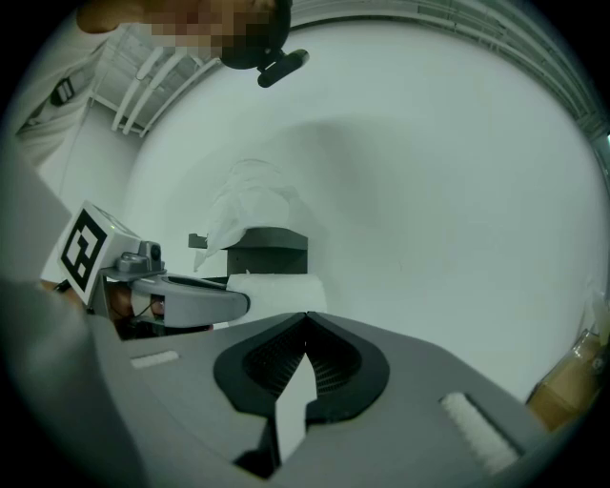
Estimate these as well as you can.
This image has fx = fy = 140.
How do the holder @ <271, 237> and the point at <366, 187> compare, which is closer to the camera?
A. the point at <366, 187>
B. the holder @ <271, 237>
Answer:
B
Given the point at <382, 152> and the point at <202, 219>, return the one farther from the camera.
A. the point at <202, 219>
B. the point at <382, 152>
Answer:
A
How far is the point at <174, 224> from the holder @ <271, 237>?
A. 42.6 centimetres
B. 89.4 centimetres
C. 20.3 centimetres
Answer:
A
Please report the distance between the lens and the point at <174, 224>.
A. 35.0 centimetres
B. 53.2 centimetres
Answer:
A
Give the depth of the point at <328, 284> relative to the camera.
A. 10.6 centimetres
B. 21.1 centimetres
Answer:
B
Depth to the point at <385, 254>, please.
A. 35.7 centimetres
B. 19.1 centimetres
C. 10.2 centimetres
D. 66.8 centimetres
Answer:
B
The point at <319, 176>: more than 30 centimetres from the lens or not?
A. No
B. Yes
Answer:
A
